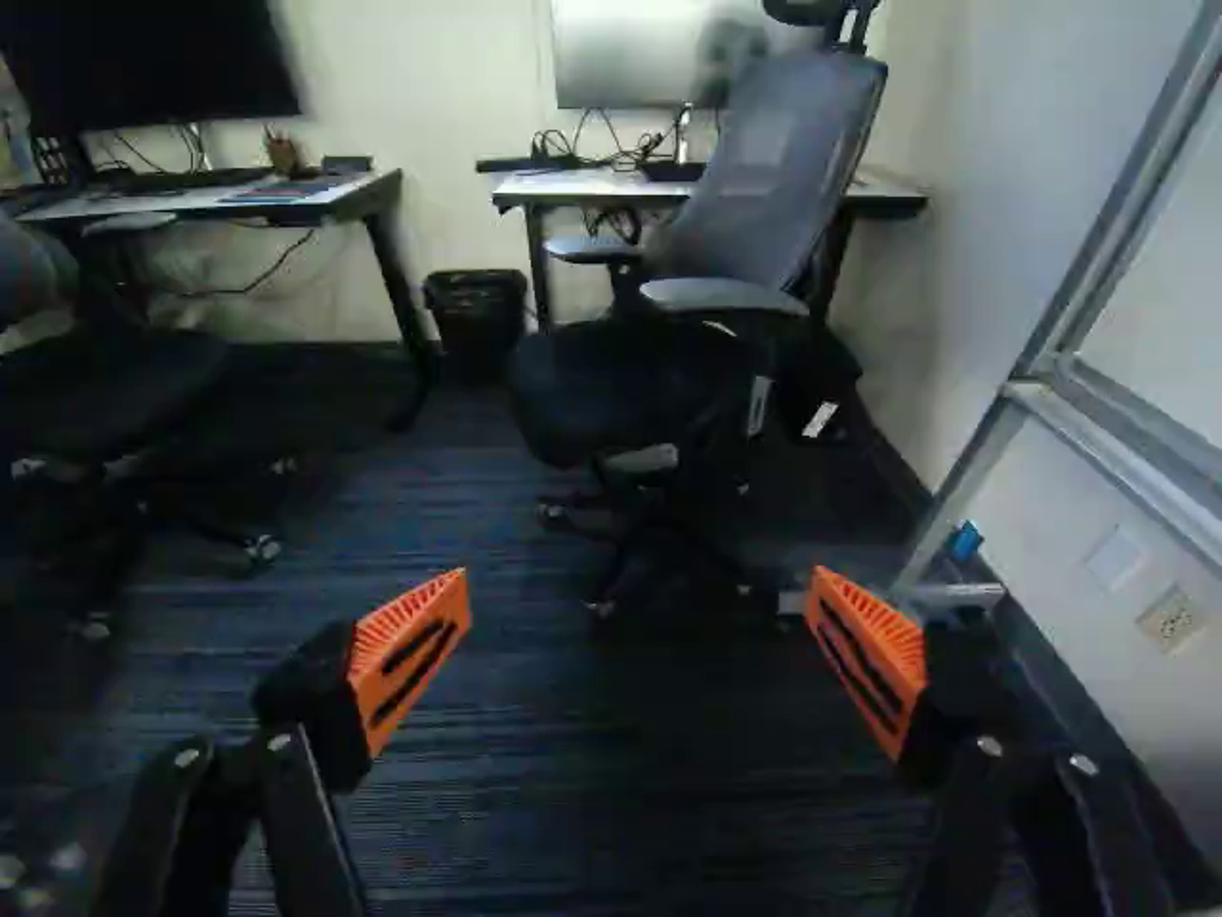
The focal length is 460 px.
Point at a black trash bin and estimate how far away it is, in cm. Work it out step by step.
Location: (478, 306)
Opposite edges: (475, 270), (475, 383)
Span in pixels = 383 - 270 = 113 px
Physical span ≈ 43.9 cm
Distance from the camera = focal length * physical span / span in pixels = 460 * 43.9 / 113 = 178.7 cm
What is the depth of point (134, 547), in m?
1.236
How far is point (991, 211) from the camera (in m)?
1.062
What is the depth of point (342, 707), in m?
0.114
